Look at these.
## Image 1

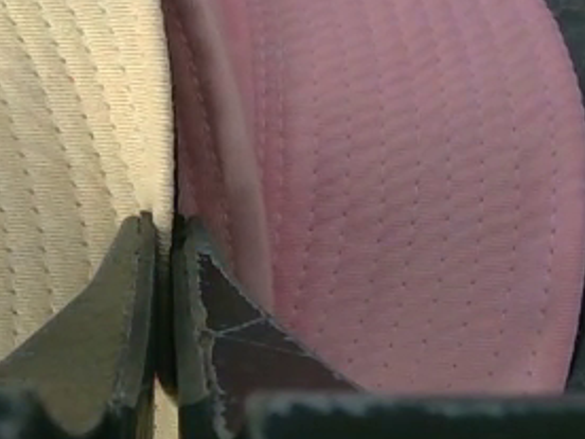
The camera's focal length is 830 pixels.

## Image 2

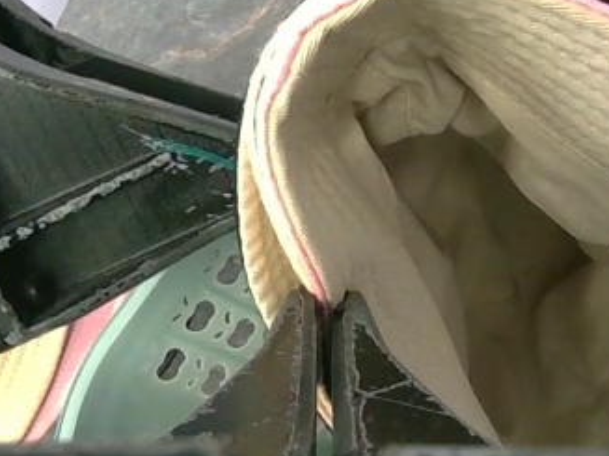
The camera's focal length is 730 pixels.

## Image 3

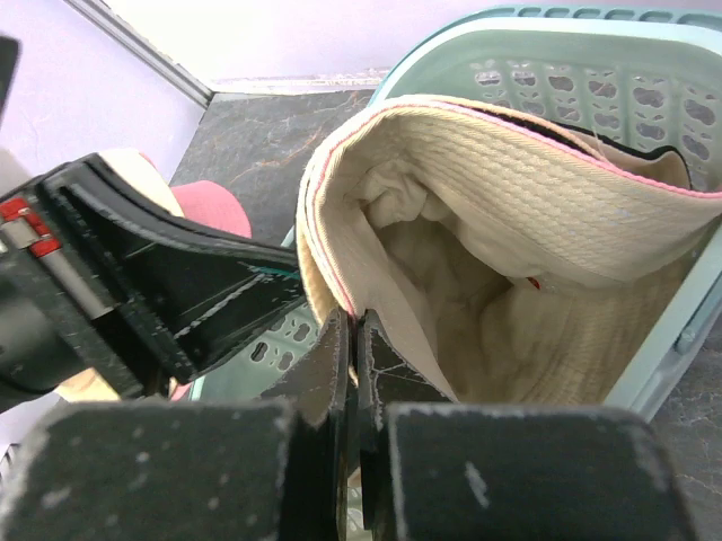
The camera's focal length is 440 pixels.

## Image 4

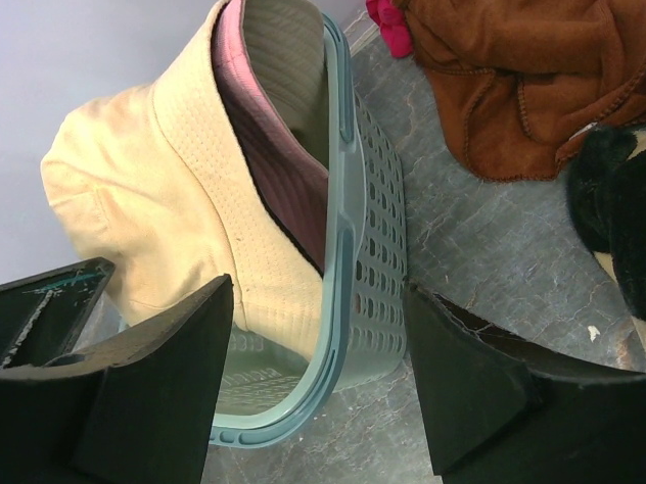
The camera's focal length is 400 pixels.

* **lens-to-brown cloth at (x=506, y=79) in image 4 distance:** 33.9 cm
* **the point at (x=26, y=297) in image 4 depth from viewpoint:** 21.3 cm
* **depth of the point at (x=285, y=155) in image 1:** 15.8 cm
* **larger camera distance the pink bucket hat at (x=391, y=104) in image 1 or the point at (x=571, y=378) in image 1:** The point at (x=571, y=378) in image 1
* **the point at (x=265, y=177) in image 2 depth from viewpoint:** 13.0 cm
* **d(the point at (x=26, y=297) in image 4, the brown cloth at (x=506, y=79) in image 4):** 38.1 cm
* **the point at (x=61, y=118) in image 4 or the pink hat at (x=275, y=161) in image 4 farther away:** The point at (x=61, y=118) in image 4
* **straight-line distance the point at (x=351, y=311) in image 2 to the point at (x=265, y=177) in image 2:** 2.8 cm
